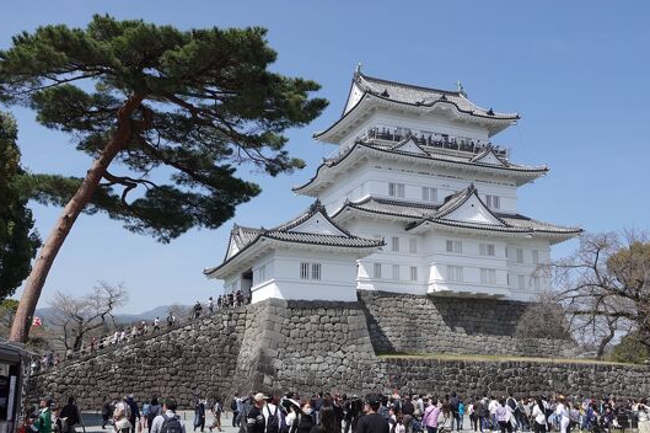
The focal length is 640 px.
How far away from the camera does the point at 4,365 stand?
11.2 metres

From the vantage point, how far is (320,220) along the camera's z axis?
31277 millimetres

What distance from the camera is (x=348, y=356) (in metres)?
29.4

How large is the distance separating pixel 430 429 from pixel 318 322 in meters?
12.3

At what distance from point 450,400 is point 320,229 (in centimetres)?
986

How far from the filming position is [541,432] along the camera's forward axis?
21056 millimetres

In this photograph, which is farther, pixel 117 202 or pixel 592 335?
pixel 592 335

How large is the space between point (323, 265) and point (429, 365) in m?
6.95

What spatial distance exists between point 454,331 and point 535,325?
461 cm

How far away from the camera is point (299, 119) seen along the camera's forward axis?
18.8 meters

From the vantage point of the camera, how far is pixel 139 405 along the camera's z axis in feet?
91.3

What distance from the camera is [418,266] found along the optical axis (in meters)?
37.3

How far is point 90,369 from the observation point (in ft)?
88.9

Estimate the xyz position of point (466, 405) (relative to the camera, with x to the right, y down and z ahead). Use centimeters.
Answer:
(680, 908, 3124)

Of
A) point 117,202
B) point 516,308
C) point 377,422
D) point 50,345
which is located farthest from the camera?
point 50,345

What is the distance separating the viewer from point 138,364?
91.4 ft

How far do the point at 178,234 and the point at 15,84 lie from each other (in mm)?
6758

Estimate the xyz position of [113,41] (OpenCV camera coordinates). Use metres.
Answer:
(-5.55, -4.60, 16.66)

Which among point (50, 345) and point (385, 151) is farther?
point (50, 345)

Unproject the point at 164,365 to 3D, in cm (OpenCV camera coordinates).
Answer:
(-714, 662, 2834)

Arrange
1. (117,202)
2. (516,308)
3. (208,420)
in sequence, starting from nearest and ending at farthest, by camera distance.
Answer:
(117,202), (208,420), (516,308)

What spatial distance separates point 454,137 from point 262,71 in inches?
1100

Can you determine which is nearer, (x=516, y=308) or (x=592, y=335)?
(x=592, y=335)
